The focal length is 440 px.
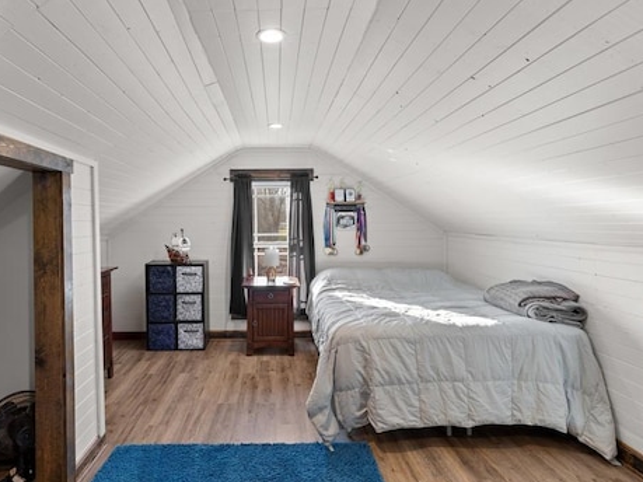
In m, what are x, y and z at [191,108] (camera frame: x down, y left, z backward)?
(-0.78, 0.77, -2.53)

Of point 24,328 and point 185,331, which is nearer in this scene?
point 24,328

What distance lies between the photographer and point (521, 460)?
103 inches

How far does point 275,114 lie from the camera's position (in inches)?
126

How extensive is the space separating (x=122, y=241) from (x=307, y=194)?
2.12 metres

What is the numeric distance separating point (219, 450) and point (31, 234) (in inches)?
61.9

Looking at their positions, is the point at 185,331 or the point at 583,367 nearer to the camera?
the point at 583,367

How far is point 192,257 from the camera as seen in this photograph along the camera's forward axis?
16.1ft

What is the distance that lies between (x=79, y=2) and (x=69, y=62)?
285 mm

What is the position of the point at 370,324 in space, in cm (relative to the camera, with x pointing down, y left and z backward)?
(51, -29, -281)

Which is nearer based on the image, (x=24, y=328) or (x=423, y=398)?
(x=24, y=328)

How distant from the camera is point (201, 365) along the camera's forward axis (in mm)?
4015

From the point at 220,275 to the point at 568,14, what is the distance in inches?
167

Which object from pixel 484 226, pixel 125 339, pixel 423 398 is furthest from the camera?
pixel 125 339

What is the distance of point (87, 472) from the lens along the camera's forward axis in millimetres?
2222

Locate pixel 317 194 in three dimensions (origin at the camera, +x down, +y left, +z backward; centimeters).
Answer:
(-53, 6, -499)

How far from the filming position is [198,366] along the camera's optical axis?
3.97m

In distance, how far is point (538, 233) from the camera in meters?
3.25

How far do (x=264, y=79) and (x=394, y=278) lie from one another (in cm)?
283

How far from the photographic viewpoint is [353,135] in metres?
3.36

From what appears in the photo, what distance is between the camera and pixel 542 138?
1.88 meters

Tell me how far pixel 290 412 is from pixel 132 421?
3.46 ft

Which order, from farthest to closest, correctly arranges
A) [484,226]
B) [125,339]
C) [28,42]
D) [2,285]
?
1. [125,339]
2. [484,226]
3. [2,285]
4. [28,42]
